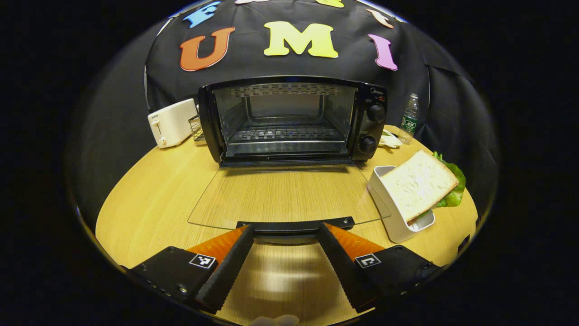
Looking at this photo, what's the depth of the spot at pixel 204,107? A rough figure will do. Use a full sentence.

Measured from the camera, the spot at pixel 204,107 is 192 mm away.

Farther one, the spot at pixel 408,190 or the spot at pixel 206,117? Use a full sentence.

Of the spot at pixel 408,190 and the spot at pixel 206,117, the one farther from the camera is the spot at pixel 206,117.

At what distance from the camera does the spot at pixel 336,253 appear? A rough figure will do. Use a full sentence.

The spot at pixel 336,253 sits 89 mm from the camera.

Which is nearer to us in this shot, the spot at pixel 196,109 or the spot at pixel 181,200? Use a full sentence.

The spot at pixel 196,109 and the spot at pixel 181,200 differ in depth, and the closer of them is the spot at pixel 181,200.

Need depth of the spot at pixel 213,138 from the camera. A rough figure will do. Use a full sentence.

From the lens, the spot at pixel 213,138 is about 233 mm away.

